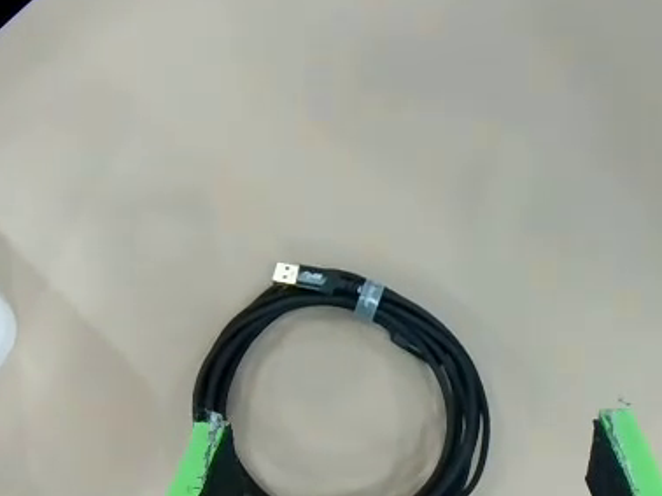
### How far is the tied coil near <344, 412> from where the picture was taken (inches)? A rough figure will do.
13 inches

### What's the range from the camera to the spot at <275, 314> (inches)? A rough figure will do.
13 inches

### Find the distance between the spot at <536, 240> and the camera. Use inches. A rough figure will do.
14 inches

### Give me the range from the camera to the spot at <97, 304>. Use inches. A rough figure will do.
14 inches

